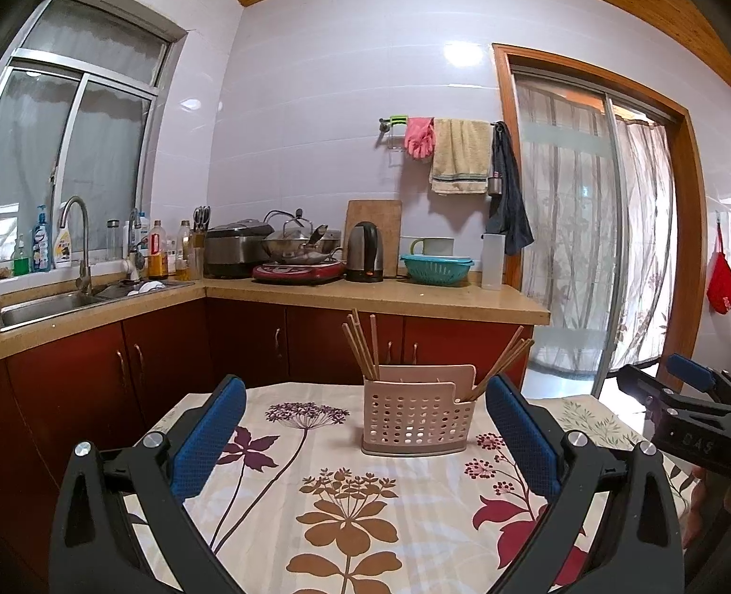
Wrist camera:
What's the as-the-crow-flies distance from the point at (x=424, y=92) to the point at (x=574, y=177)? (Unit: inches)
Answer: 36.7in
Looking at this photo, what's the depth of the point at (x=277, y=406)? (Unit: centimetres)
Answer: 57.2cm
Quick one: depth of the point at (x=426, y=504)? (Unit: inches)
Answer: 12.6in
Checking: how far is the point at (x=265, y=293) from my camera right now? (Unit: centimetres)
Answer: 87.6cm
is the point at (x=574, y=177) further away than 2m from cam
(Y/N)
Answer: N
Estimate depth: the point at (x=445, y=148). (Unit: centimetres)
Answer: 110.1cm
